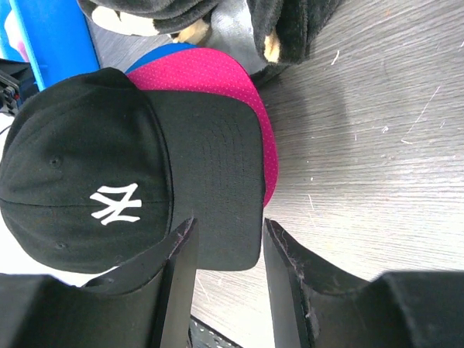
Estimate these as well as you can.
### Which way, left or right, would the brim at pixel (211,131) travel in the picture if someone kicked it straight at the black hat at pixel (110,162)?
left

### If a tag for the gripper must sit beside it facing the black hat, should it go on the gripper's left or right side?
left

